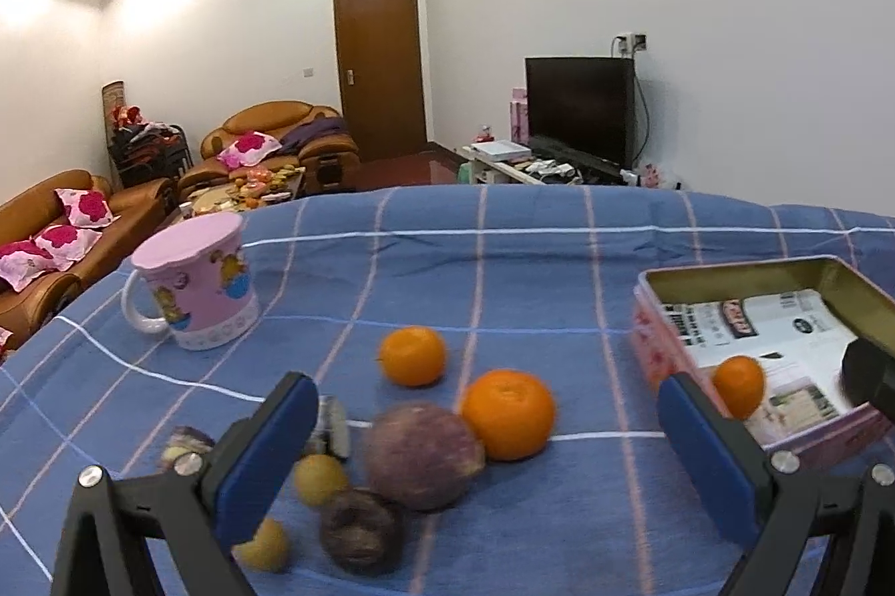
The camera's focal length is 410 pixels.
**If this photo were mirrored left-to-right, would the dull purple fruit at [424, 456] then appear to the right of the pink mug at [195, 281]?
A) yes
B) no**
B

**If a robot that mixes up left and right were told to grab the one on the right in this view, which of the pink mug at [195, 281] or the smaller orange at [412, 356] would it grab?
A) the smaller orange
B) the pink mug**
B

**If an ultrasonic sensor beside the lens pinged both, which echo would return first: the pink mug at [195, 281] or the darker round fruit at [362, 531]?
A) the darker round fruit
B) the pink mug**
A

